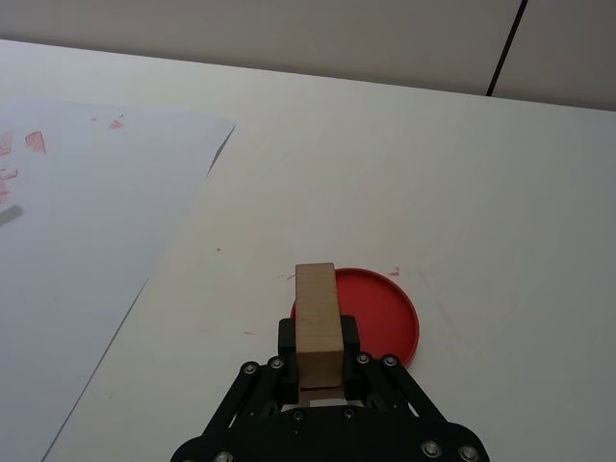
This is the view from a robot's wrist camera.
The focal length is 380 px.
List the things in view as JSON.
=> ["black gripper", "wooden block", "round red dish", "white paper with red marks", "white table"]
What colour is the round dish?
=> The round dish is red.
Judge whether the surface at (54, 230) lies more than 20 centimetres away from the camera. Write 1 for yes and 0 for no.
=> 1
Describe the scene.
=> A black gripper holds a wooden block above a white table, with a round red dish just behind it. A large sheet of white paper with some reddish marks lies to the left. A plain pale wall or panel runs along the back.
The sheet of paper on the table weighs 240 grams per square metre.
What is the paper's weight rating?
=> 240 grams per square metre.
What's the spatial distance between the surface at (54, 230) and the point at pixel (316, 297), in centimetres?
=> 18.3 centimetres.
